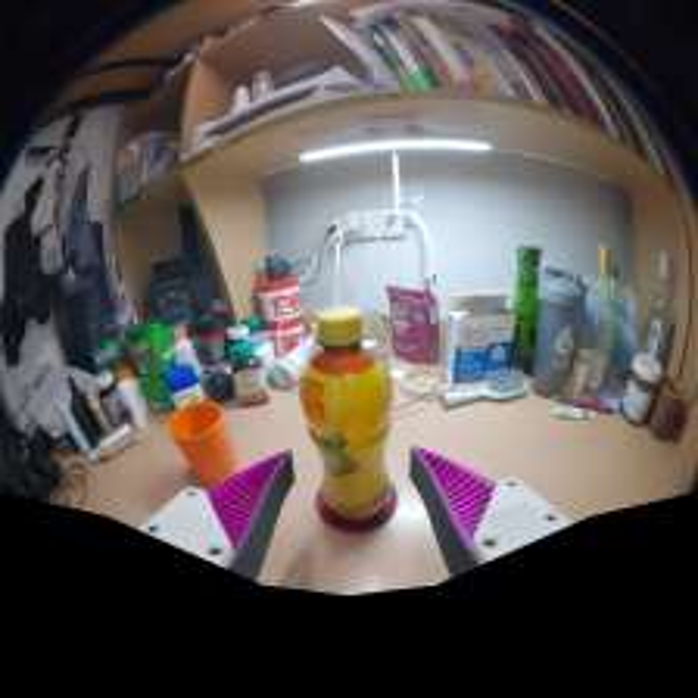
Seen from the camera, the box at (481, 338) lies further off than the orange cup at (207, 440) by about 7 in.
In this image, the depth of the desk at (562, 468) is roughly 9 in.
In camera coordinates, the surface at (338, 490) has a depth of 8 in.
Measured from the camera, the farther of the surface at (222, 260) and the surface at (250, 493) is the surface at (222, 260).
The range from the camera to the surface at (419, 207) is 23 in.
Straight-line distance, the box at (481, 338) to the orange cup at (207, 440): 17 in.
